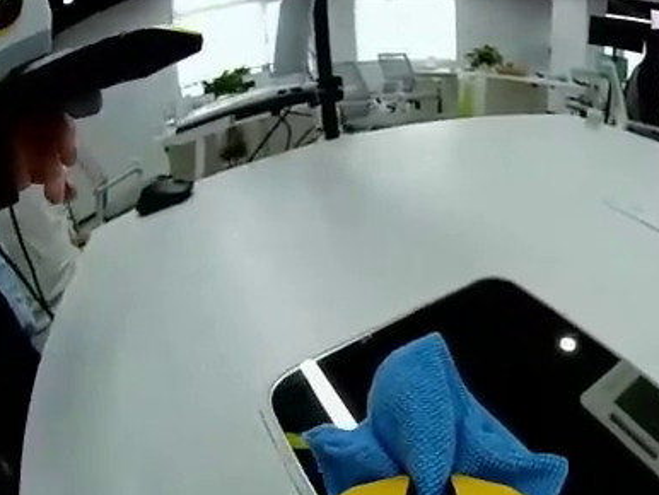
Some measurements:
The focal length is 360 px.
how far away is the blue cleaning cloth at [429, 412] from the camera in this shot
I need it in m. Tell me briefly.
Roughly 0.108 meters from the viewpoint.
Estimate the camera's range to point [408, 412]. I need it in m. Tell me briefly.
Looks like 0.110 meters.
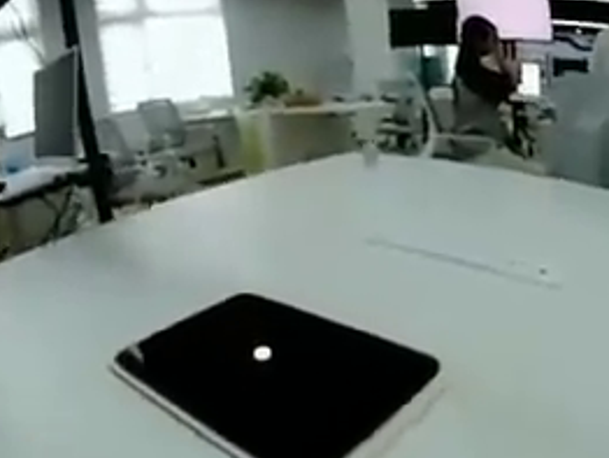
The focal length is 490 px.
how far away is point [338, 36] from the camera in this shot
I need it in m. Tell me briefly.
Roughly 6.824 meters from the viewpoint.
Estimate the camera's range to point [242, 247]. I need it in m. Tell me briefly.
Looks like 0.649 meters.
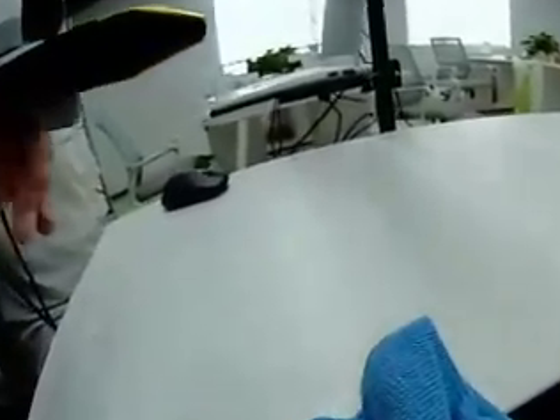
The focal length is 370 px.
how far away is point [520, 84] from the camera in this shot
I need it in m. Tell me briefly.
Roughly 3.101 meters from the viewpoint.
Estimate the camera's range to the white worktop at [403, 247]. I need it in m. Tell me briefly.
Looks like 0.254 meters.
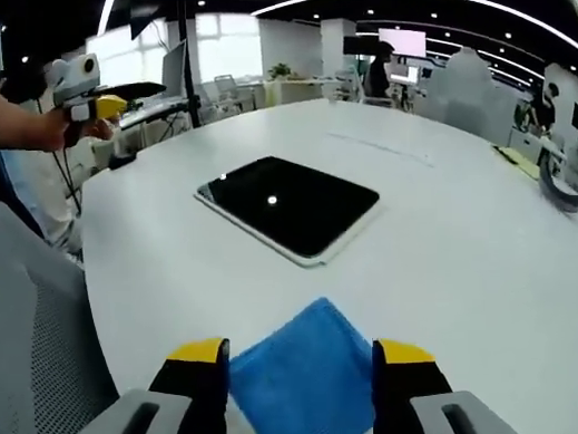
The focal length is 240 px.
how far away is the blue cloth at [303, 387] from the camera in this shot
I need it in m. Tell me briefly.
Roughly 0.110 meters from the viewpoint.
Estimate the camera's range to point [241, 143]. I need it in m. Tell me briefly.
Looks like 0.537 meters.
